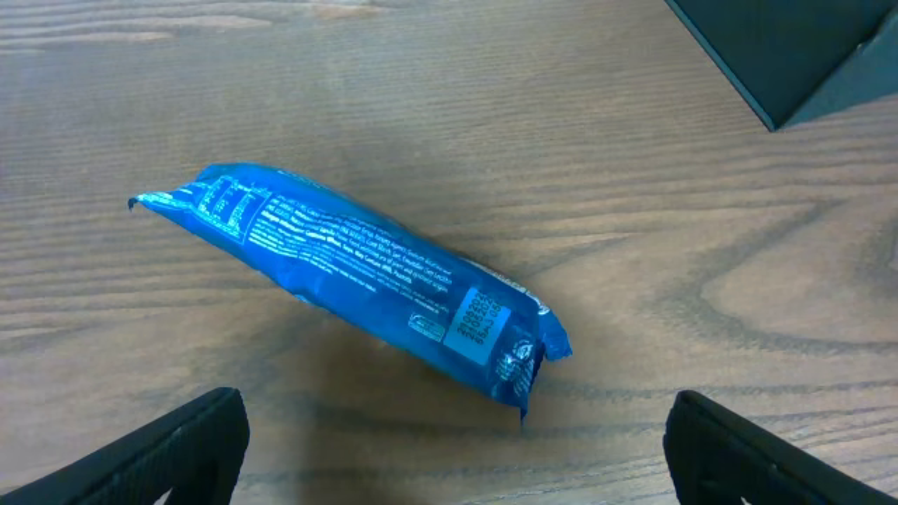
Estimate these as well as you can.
Question: How about the blue packet near (334, 253), does it exceed 1.8 centimetres across? True or false?
Answer: True

Question: The blue packet near (334, 253) length?
Answer: Approx. 15.6 centimetres

